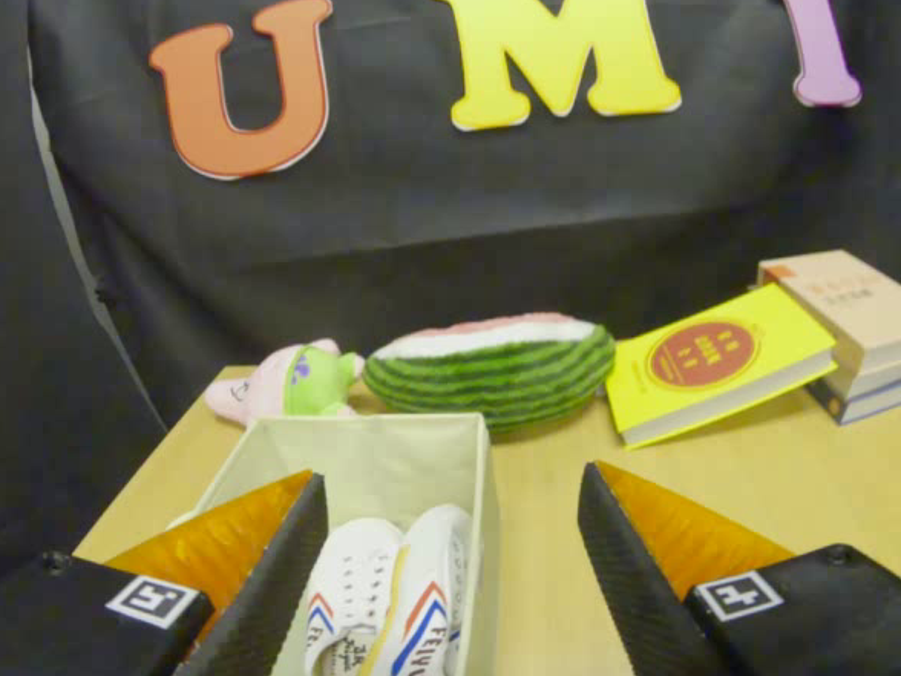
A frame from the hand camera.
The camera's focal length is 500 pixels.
[request] Need to know how long the green striped watermelon plush toy seen at (514, 368) is before moving on.
(a) 11.0 inches
(b) 3.8 inches
(c) 6.4 inches
[reply] a
[request] Need the closer of the pale fabric storage box seen at (405, 463) and the yellow book seen at (731, 356) to the camera.
(a) the pale fabric storage box
(b) the yellow book
[reply] a
[request] What's the camera's distance to the green striped watermelon plush toy seen at (514, 368)?
(a) 31.3 inches
(b) 19.5 inches
[reply] b
